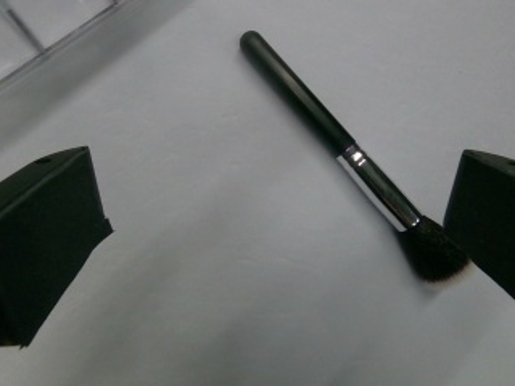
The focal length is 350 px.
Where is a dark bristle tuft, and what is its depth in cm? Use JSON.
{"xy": [438, 259], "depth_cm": 15.9}
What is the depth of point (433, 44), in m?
0.189
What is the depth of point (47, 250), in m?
0.069
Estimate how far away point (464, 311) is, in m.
0.166
